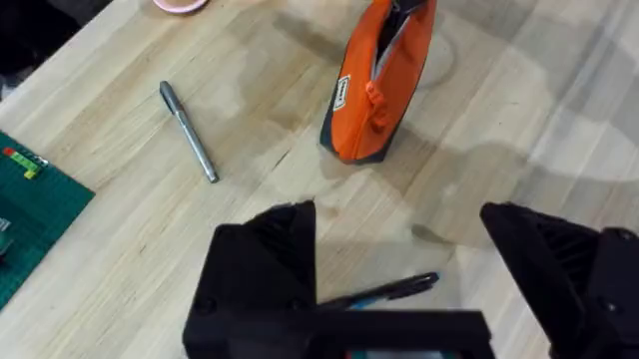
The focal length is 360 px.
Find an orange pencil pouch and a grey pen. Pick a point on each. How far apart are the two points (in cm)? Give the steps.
Orange pencil pouch: pixel (386, 49), depth ~ 34.4 cm
Grey pen: pixel (176, 109), depth ~ 42.2 cm
Difference across the image ~ 23.3 cm
Depth difference = 42.2 - 34.4 = 7.8 cm
Distance = sqrt(difference across the image**2 + depth difference**2) = sqrt(23.3**2 + 7.8**2) = 24.6 cm
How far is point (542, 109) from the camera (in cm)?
43.3
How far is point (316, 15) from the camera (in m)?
0.470
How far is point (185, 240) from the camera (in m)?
0.387
